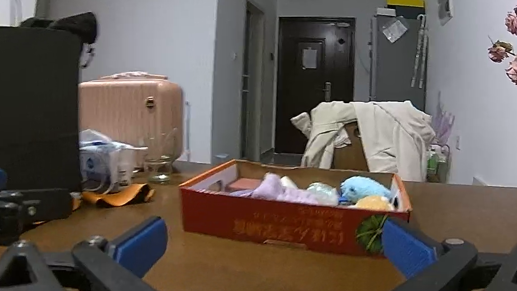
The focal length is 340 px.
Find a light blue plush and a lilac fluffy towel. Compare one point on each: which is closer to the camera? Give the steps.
Light blue plush: at (359, 186), depth ≈ 55.4 cm
Lilac fluffy towel: at (271, 189), depth ≈ 47.2 cm
Comparison: 47.2 < 55.4
Closer to the camera: lilac fluffy towel
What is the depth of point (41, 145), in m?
0.50
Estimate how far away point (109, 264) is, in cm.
7.5
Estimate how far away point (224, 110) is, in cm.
336.5
